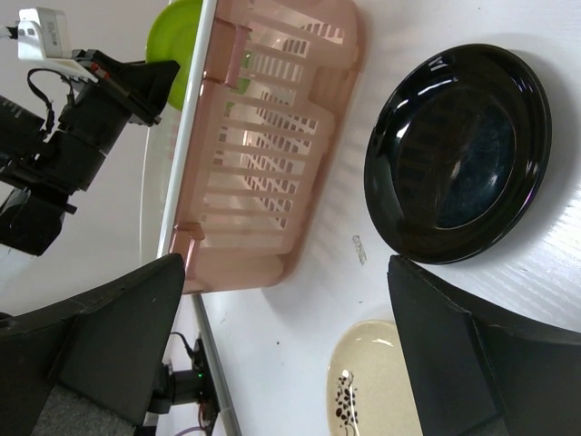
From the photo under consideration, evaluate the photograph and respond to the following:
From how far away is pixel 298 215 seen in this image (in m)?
0.405

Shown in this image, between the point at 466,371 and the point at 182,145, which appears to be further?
the point at 182,145

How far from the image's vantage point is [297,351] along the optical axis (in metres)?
0.422

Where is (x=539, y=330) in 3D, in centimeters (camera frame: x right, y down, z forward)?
(4.9, 2.3, 7.1)

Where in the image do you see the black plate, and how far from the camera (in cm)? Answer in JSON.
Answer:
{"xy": [458, 150], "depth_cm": 24.4}

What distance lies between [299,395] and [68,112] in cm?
40.1

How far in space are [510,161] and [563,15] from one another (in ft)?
0.278

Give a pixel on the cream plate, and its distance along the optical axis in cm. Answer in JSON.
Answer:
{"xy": [372, 381], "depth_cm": 29.7}

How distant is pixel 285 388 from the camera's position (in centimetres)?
43.8

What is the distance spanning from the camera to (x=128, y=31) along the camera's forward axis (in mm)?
660

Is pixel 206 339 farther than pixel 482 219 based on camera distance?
Yes

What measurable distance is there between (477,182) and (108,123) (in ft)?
1.237

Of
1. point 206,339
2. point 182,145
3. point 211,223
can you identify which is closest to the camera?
point 182,145

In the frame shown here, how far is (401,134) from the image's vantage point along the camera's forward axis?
0.945 ft

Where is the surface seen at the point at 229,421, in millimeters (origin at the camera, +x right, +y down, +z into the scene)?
(-114, 339, 583)

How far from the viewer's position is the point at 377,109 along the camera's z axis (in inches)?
13.23

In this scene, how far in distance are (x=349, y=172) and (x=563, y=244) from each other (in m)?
0.209

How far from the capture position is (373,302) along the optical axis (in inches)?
12.37

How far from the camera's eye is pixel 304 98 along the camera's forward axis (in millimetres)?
342
